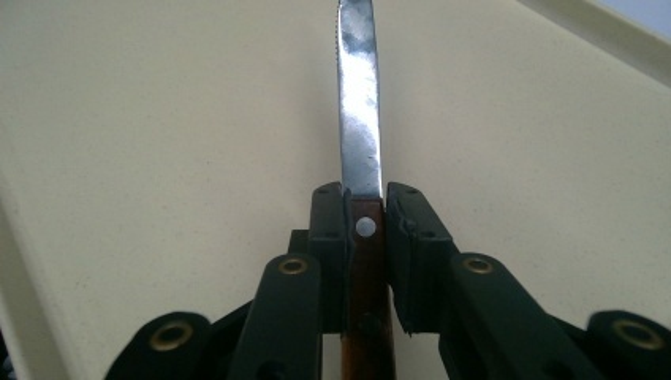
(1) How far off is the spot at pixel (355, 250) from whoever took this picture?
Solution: Looks like 3.4 inches.
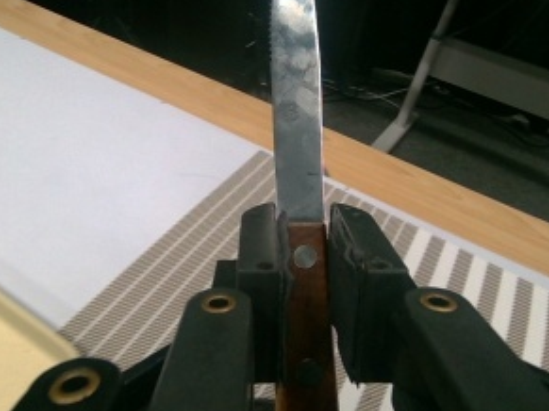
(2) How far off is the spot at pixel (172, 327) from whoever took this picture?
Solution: Looks like 9.5 inches.
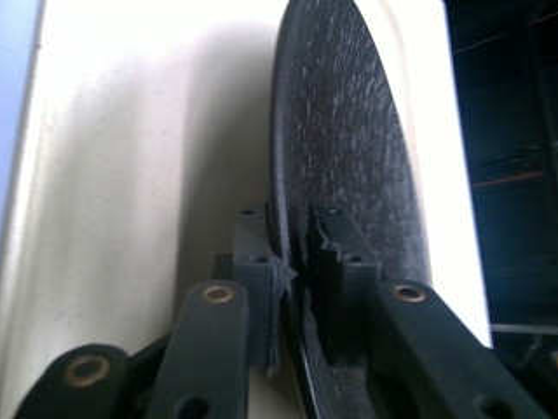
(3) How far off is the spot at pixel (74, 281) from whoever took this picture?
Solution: Looks like 3.6 inches.
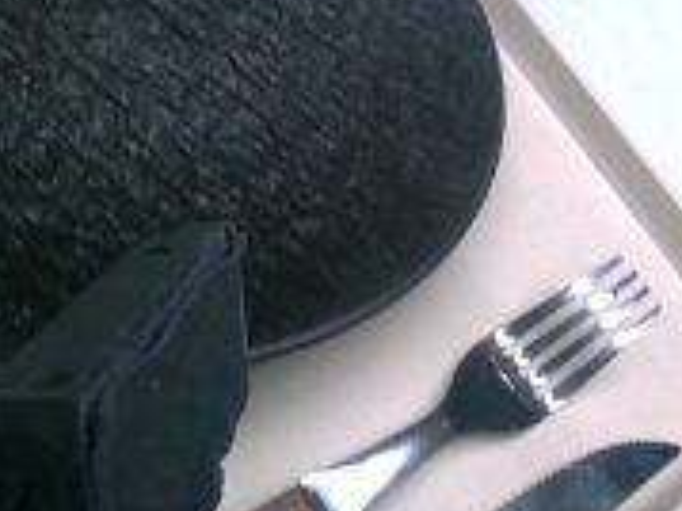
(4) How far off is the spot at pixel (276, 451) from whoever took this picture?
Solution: Looks like 6.9 inches.
